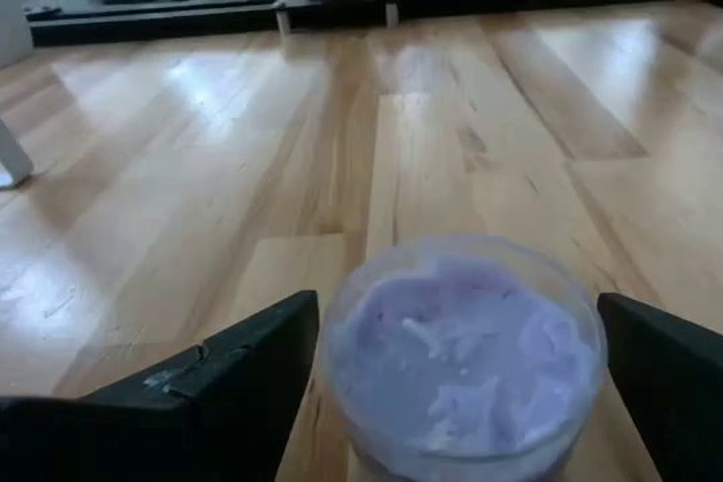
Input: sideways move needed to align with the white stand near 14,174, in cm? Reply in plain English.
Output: The sideways correction needed to align the end effector with the white stand near 14,174 is 21.7 cm left.
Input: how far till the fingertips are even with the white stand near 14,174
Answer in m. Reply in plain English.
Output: Only counting the approach direction, the white stand near 14,174 is forward of the fingertip plane by 0.119 m.
